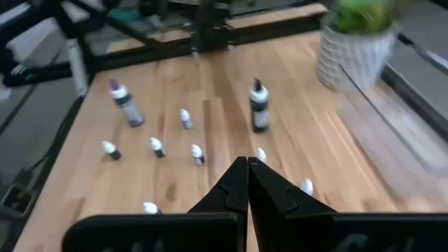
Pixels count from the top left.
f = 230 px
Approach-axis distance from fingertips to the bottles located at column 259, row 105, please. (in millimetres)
285 millimetres more.
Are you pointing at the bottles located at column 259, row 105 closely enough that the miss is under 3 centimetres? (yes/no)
No.
